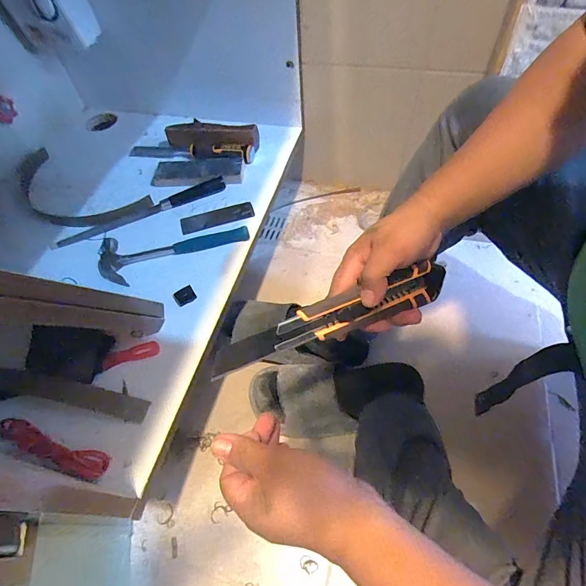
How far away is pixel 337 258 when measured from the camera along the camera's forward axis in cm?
80.8

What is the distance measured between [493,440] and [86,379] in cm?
62.4

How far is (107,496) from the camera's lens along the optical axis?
40.9cm

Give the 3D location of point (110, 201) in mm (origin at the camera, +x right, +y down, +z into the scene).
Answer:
(-381, -191, 748)

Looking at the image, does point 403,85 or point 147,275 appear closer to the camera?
point 147,275

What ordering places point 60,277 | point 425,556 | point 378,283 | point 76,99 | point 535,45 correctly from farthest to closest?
point 76,99 → point 60,277 → point 535,45 → point 378,283 → point 425,556

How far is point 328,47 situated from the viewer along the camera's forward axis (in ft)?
2.225

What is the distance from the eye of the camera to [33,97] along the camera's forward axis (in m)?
0.855

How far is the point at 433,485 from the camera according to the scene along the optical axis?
1.265ft

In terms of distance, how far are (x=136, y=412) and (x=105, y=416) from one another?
3.8 centimetres

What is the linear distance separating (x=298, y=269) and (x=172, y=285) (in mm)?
296

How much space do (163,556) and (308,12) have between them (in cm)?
89.4

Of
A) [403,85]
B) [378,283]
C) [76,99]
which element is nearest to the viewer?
[378,283]

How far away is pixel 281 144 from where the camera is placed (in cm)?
78.5

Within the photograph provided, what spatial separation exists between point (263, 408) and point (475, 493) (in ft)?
1.136

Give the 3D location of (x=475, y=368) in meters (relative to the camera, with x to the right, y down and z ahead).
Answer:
(0.338, 0.139, 0.664)

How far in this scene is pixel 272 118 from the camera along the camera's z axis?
1248 mm

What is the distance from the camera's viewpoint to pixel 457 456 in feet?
1.928

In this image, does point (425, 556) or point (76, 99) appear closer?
point (425, 556)

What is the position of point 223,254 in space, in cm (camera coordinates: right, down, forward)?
(-12.2, -6.7, 62.7)

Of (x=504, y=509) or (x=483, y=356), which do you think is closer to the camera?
(x=504, y=509)

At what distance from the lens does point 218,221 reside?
2.175ft

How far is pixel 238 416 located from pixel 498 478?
0.418 metres
